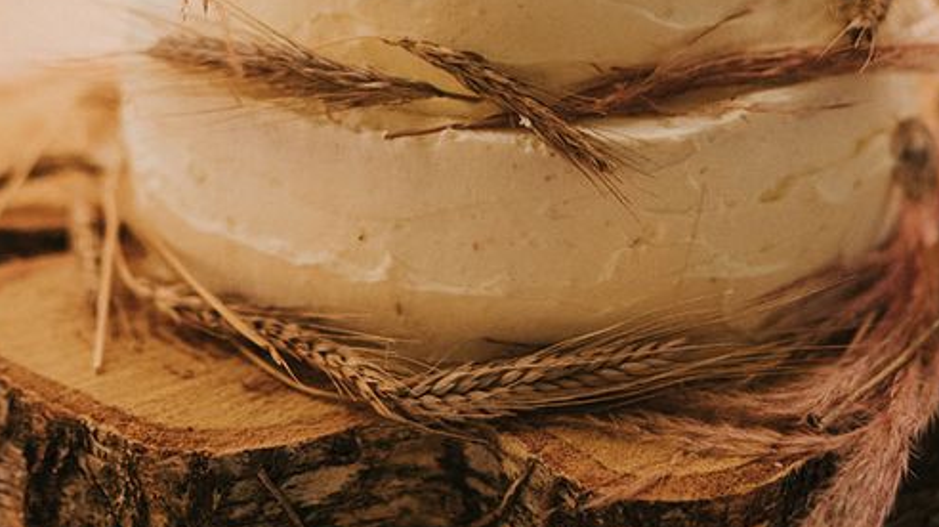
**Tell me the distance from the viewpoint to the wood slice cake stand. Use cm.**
Approximately 91.8 centimetres.

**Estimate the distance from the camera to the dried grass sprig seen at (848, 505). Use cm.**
Approximately 86.7 centimetres.

